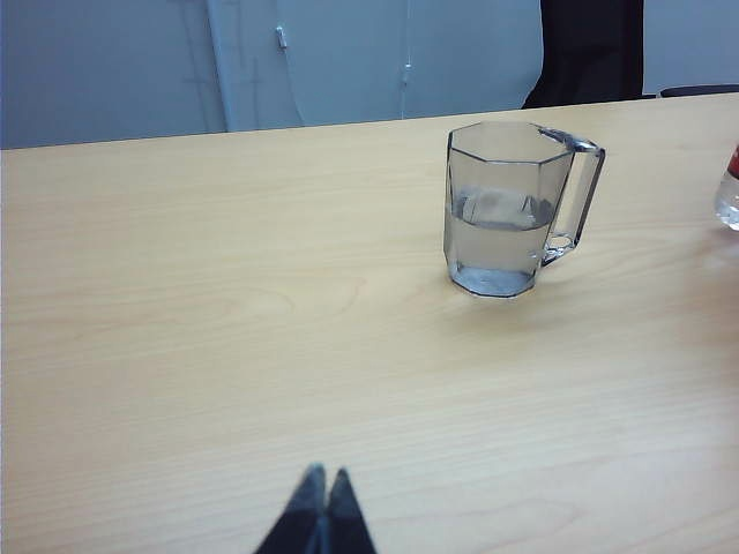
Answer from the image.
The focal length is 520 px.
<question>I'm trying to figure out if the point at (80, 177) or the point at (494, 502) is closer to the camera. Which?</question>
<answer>point at (494, 502)</answer>
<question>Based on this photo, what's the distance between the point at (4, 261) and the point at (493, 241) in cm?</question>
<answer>37.9</answer>
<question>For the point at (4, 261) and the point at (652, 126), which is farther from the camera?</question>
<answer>point at (652, 126)</answer>
